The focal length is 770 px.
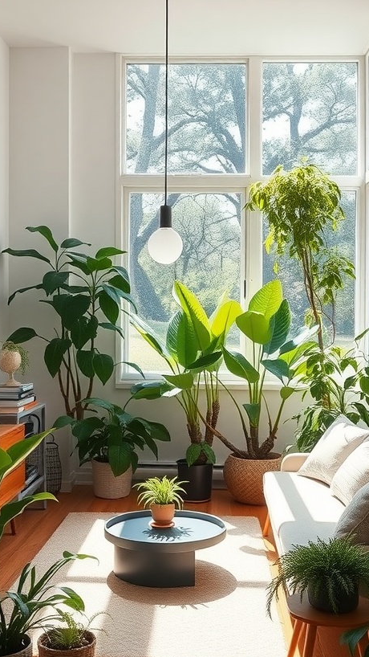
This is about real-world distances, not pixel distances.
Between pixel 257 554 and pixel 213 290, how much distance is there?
2.36 m

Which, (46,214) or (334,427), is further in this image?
(46,214)

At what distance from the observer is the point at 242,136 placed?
604cm

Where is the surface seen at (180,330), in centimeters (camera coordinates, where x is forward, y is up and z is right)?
(538, -1, -3)

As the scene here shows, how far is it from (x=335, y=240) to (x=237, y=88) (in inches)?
55.8

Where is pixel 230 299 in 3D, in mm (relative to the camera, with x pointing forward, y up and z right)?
(6073, 231, 363)

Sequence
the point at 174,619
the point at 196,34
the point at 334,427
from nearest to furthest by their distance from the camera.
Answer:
the point at 174,619 → the point at 334,427 → the point at 196,34

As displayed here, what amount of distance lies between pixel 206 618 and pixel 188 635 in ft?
0.67

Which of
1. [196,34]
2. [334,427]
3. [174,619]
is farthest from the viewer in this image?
[196,34]

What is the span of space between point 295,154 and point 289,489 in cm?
294

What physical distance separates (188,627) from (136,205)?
363cm

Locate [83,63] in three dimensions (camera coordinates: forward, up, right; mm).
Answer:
(5981, 2062, -783)

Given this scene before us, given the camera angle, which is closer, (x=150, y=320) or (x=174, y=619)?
(x=174, y=619)

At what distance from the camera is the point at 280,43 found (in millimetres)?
5707

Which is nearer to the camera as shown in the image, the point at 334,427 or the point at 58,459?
the point at 334,427

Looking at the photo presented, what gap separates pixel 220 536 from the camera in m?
3.70

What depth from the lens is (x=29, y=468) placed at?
201 inches

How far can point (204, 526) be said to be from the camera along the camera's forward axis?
3902 mm

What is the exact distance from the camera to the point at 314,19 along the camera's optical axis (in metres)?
5.21

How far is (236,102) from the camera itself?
238 inches

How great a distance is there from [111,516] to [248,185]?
272 centimetres

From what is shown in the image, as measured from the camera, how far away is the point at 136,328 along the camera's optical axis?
5.62 metres

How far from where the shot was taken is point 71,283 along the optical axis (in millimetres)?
5967
